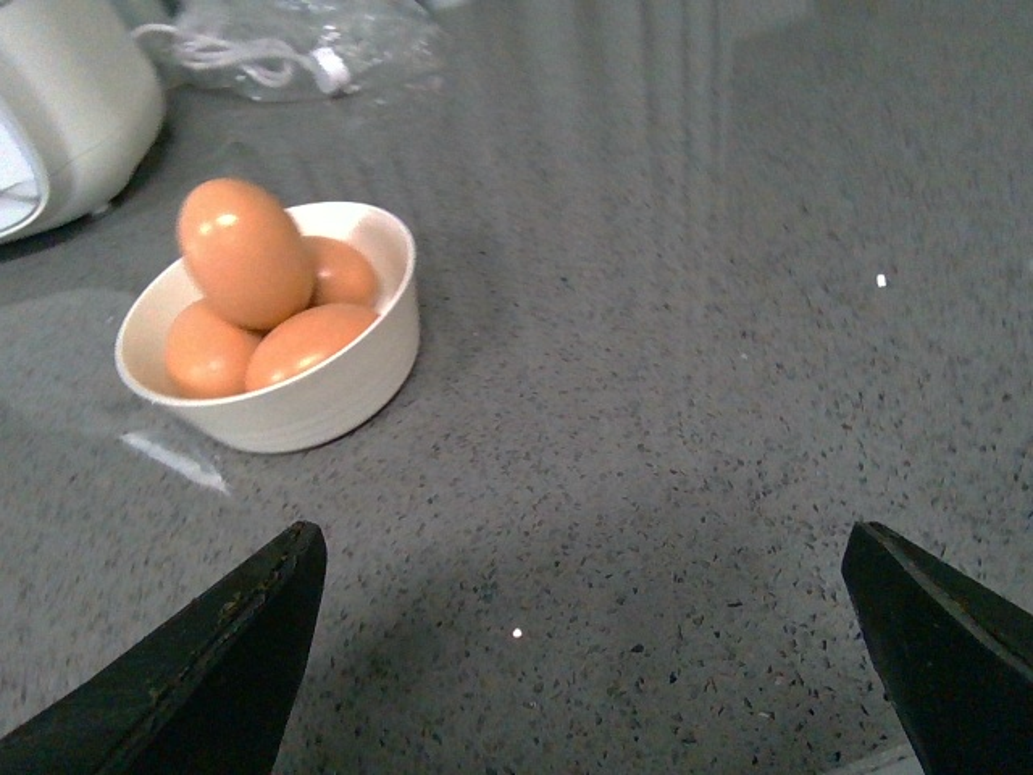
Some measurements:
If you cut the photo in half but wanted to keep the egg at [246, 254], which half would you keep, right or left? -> Left.
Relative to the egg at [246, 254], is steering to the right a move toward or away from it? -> Away from.
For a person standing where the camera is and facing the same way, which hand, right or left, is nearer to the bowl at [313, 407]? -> Left.
